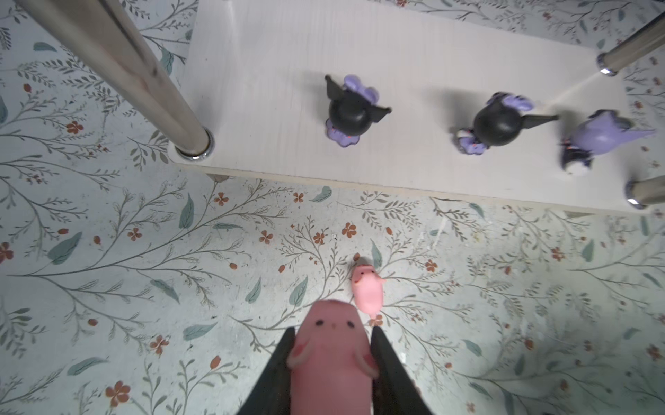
The pink toy @ (331, 359) lies at roughly 7.4 cm from the camera.
In camera coordinates, the spot at (536, 187) has a depth of 24.0 cm.
Of the spot at (212, 215) and the spot at (330, 149), the lower depth value goes to the spot at (330, 149).
In camera coordinates, the spot at (147, 365) has a depth of 21.5 cm.
The spot at (484, 254) has a depth from the camera of 28.8 cm.
The camera's distance to the spot at (258, 172) comes out to 20.1 cm.
The z-distance from the camera to the spot at (549, 16) is 39.2 cm.
A string stretched from the pink toy @ (331, 359) to the spot at (536, 187) would measure 27.6 cm.
